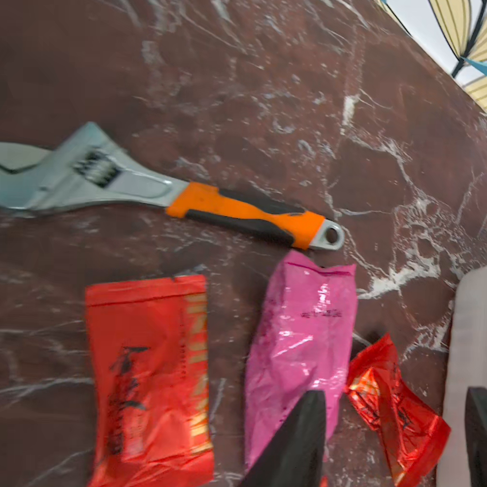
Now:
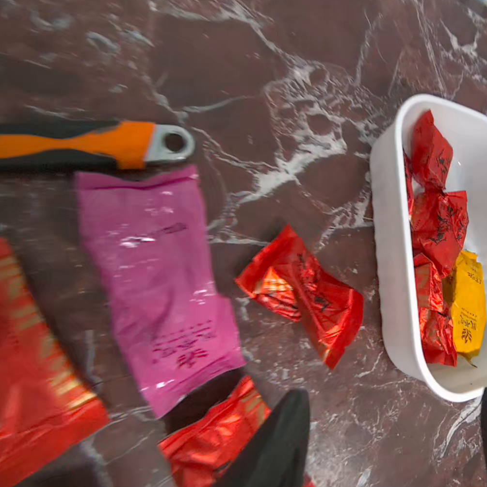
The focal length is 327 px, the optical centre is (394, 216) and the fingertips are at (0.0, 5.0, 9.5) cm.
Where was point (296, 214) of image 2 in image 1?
[392, 321]
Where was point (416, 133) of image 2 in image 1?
out of view
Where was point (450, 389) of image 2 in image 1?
out of view
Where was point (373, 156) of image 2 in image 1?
[461, 289]
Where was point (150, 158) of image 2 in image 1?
[313, 243]
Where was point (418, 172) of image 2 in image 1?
out of view
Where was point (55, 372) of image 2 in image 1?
[197, 411]
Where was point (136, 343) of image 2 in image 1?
[263, 407]
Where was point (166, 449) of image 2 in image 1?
out of view
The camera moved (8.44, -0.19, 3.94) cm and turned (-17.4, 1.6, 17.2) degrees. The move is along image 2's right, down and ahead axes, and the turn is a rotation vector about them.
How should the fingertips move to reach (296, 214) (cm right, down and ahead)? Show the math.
Match in image 1: (392, 321)
Lens distortion: small
Without the rotation = (392, 321) rotated by (17.4, -1.6, -17.2) degrees = (398, 217)
Disparity in x = 398 - 296 = 102 px
Pixels from centre = 398 - 394 = 4 px
Depth = (focal length * move right - pixels from centre * move ahead) / disparity = (327 * 8.44 - 4 * 3.94) / 102 = (2759.88 - 15.76) / 102 = 2744.12 / 102 = 26.9 cm
Right of the camera = (x - centre x) * depth / focal length = (296 - 394) * 26.9 / 327 = -8.1 cm
Down from the camera = (y - centre y) * depth / focal length = (214 - 216) * 26.9 / 327 = -0.2 cm
Offset = (right, down, depth) - fingertips = (-8.1, -0.2, 26.9) - (0.0, 5.0, 9.5) = (-8.1, -5.2, 17.4) cm
Between the fingers? no
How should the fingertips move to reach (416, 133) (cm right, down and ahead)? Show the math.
Match in image 1: out of view, so can't triangulate
Estimated depth ≈ 30.9 cm
Right of the camera ≈ 2.2 cm
Down from the camera ≈ -7.4 cm
Offset = (right, down, depth) - fingertips = (2.2, -7.4, 30.9) - (0.0, 5.0, 9.5) = (2.2, -12.4, 21.4) cm
Between the fingers? no
